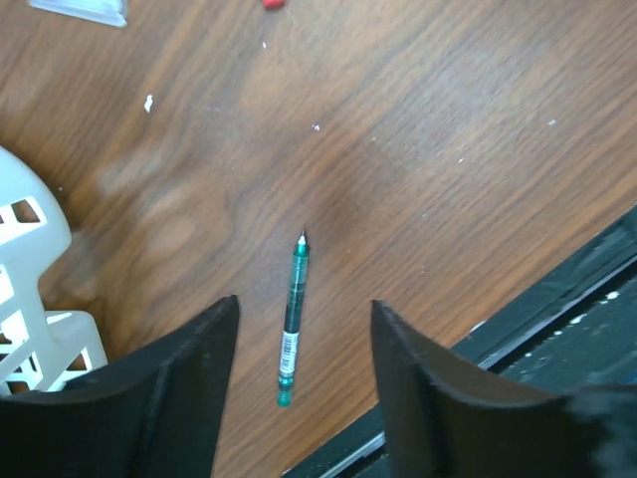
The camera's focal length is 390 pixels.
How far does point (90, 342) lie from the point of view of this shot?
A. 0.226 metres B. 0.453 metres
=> A
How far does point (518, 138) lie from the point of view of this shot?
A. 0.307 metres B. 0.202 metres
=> B
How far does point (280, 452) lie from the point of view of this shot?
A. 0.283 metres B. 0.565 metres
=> A
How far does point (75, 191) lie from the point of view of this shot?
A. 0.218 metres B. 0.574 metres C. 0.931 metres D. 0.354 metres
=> A
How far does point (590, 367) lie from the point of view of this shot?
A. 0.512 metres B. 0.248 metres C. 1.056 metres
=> B
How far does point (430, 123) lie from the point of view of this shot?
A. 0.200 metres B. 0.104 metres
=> A
